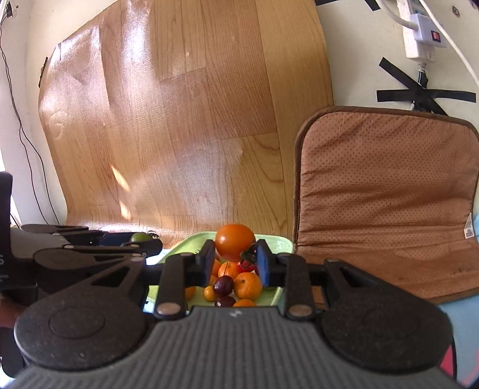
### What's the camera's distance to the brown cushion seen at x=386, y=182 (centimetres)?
The camera is 28 cm from the brown cushion seen at x=386, y=182.

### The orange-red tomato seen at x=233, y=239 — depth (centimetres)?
Estimated at 14 cm.

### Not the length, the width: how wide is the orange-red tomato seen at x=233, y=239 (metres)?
Probably around 0.02 m.

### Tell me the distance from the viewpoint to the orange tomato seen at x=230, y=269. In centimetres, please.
I'd estimate 29 cm.

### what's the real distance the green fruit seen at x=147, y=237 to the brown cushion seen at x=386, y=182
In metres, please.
The distance is about 0.34 m.

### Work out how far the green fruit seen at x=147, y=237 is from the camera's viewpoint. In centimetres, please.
Somewhere near 22 cm.

